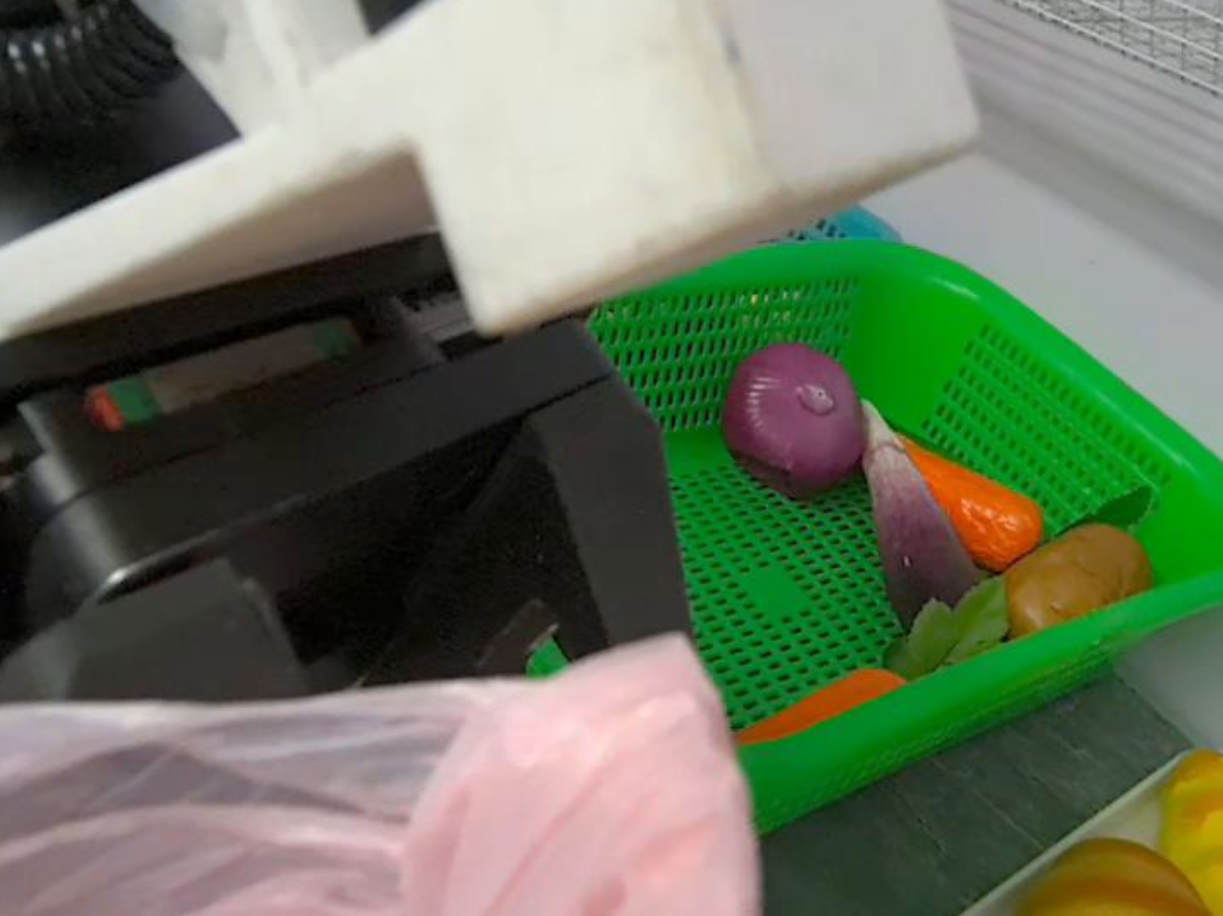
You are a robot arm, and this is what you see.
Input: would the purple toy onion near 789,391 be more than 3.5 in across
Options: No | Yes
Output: No
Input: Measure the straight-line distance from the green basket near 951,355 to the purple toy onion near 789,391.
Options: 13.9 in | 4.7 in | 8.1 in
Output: 4.7 in
